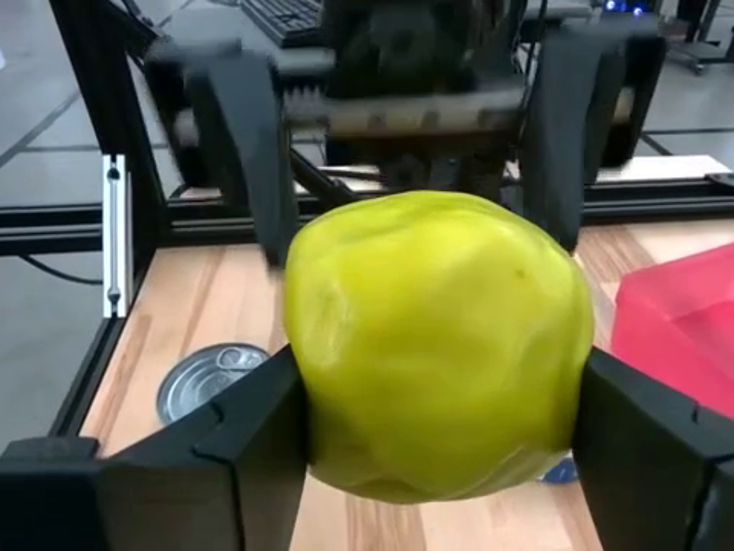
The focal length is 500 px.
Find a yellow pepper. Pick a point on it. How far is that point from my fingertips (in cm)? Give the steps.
Where the fingertips would meet: pixel (437, 362), depth ≈ 10.9 cm
Yellow pepper: pixel (438, 316), depth ≈ 7.7 cm
Ahead = object depth - fingertip depth = 7.7 - 10.9 = -3.2 cm
Right of the fingertips ≈ -0.3 cm
Down from the fingertips ≈ -1.2 cm
Straight-line distance = √(ahead² + right² + down²) = √((-3.2)² + (-0.3)² + (-1.2)²) = 3.4 cm
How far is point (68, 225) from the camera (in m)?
0.548
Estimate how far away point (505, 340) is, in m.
0.080
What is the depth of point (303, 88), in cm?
17.6
